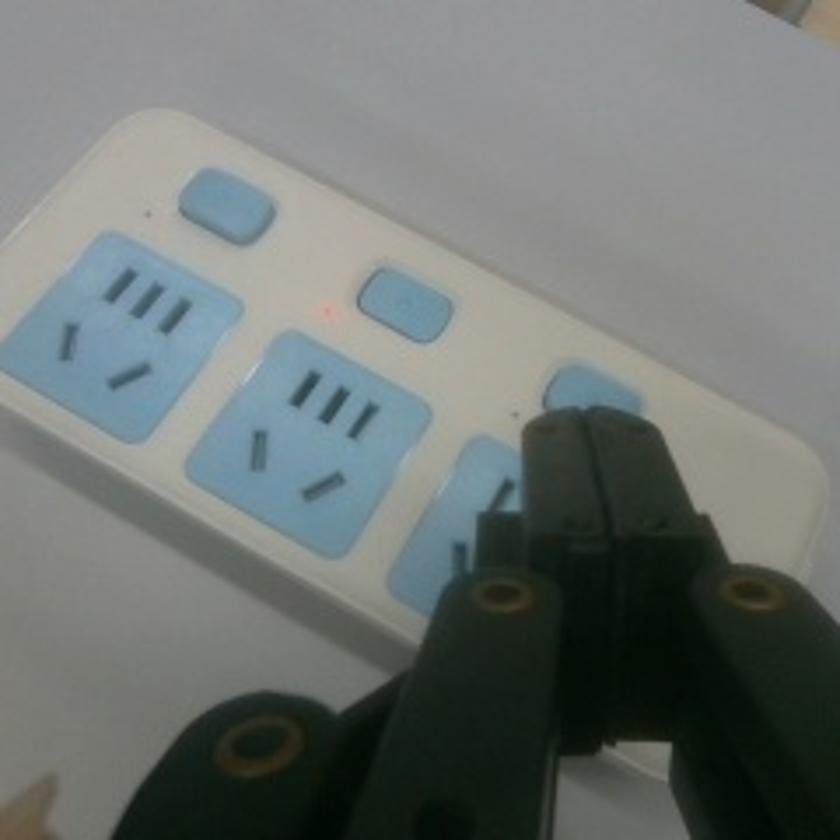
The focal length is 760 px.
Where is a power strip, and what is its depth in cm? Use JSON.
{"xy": [267, 351], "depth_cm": 14.5}
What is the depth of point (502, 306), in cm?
15.4
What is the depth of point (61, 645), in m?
0.151
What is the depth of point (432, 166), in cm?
20.0
